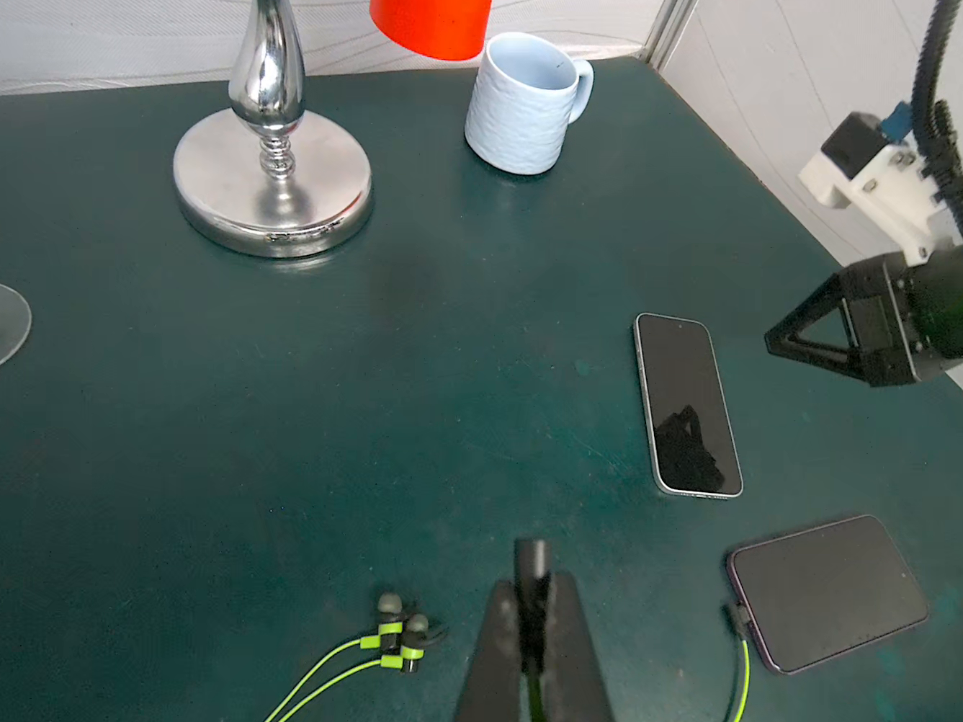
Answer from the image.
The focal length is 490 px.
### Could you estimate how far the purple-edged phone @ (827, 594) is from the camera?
It's roughly 13.4 inches from the lens.

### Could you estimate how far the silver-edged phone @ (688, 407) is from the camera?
It's roughly 15.5 inches from the lens.

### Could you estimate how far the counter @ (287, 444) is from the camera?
It's roughly 11.8 inches from the lens.

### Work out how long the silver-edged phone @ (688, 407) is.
That's around 6.0 inches.

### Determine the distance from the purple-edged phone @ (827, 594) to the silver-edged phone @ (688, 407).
My estimate is 6.0 inches.

